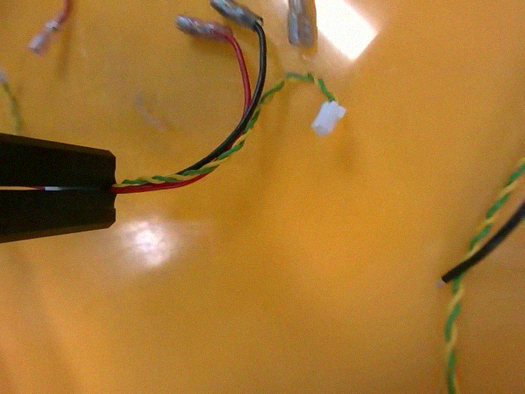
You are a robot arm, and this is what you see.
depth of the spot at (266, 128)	10.1 centimetres
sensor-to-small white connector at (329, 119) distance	9.3 centimetres
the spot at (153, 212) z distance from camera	11.9 centimetres
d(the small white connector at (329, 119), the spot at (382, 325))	5.8 centimetres
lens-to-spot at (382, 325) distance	8.4 centimetres
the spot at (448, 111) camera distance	8.1 centimetres
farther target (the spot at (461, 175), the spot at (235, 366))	The spot at (235, 366)
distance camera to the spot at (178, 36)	11.9 centimetres
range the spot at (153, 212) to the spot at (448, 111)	9.9 centimetres
